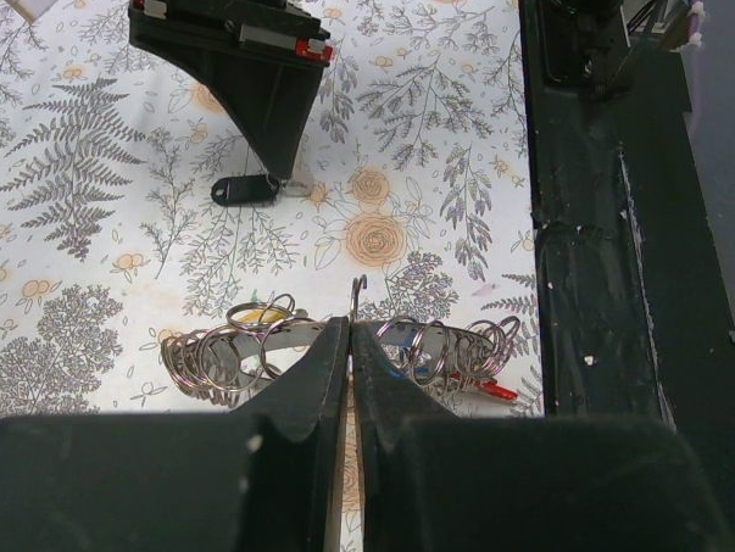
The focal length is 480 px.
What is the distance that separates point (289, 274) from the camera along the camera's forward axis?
309 mm

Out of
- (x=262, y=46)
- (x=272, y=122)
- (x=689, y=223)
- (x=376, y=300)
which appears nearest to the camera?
(x=262, y=46)

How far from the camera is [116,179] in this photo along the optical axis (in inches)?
13.00

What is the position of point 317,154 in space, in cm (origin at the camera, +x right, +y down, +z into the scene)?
(-3.6, -8.8, 34.6)

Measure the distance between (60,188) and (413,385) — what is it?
333mm

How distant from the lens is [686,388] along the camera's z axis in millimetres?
292

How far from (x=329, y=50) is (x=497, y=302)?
0.181m

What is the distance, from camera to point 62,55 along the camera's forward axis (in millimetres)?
372

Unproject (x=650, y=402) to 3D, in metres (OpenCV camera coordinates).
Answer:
(0.170, 0.076, 0.289)

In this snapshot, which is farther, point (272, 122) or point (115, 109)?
point (115, 109)

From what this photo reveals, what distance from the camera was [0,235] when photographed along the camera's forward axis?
310mm

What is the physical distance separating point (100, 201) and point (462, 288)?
253 mm

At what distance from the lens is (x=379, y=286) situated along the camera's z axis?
308 mm

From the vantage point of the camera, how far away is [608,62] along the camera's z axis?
0.387 m

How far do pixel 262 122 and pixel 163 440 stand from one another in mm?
275

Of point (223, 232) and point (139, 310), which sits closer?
point (139, 310)

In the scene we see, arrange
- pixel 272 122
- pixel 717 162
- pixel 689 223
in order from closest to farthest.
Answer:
pixel 272 122, pixel 689 223, pixel 717 162

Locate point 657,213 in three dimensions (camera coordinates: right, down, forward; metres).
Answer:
(0.204, -0.044, 0.339)

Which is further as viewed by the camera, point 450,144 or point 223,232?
point 450,144

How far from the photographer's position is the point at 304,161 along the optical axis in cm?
34.3

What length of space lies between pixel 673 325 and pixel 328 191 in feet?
0.793

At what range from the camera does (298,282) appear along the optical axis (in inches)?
12.09

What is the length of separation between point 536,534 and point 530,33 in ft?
1.483
